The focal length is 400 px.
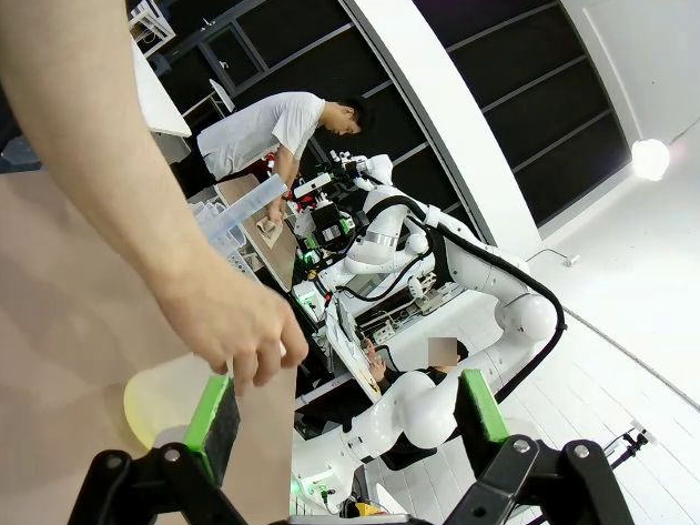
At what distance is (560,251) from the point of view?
4.329 m

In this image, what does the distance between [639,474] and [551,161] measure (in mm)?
3994

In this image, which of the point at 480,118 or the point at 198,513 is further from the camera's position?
the point at 480,118

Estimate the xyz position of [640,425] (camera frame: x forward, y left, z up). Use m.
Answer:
(0.579, -0.557, -0.308)

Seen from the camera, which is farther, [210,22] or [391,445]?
[210,22]

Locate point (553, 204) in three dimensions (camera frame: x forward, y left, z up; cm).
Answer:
(477.6, -265.9, 76.5)

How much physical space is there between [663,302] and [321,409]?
2.944 meters

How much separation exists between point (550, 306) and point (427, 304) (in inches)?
174.32

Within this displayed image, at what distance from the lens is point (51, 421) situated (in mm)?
256

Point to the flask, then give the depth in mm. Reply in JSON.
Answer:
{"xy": [163, 401], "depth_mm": 370}

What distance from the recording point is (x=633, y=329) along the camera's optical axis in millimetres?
2677

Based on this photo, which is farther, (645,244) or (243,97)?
(243,97)

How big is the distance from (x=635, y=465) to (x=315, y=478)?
212.3 cm

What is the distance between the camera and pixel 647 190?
163.45 inches

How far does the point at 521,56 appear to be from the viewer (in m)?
4.213

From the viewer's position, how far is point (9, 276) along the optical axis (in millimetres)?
289

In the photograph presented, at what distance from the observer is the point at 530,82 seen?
4.314m

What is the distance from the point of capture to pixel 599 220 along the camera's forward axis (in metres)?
4.341
